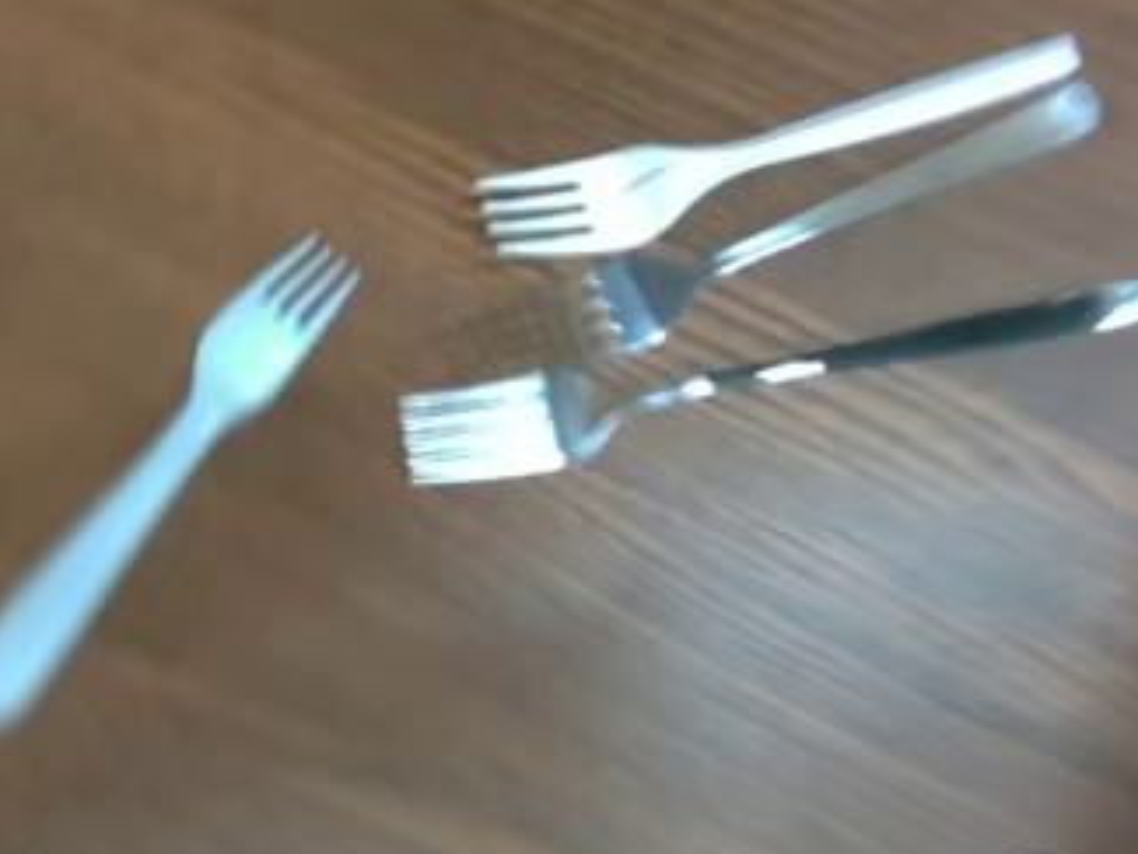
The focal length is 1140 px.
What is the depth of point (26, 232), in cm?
32.1
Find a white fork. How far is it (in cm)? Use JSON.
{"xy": [267, 330], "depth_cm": 31.4}
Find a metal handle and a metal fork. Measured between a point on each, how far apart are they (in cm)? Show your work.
Metal handle: pixel (1052, 124), depth ≈ 30.5 cm
Metal fork: pixel (516, 425), depth ≈ 30.8 cm
Difference in the image plane ≈ 16.6 cm
Depth difference = 30.8 − 30.5 = 0.3 cm
Distance = √(difference in the image plane² + depth difference²) = √(16.6² + 0.3²) = 16.6 cm
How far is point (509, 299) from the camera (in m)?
0.311
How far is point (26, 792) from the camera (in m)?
0.310
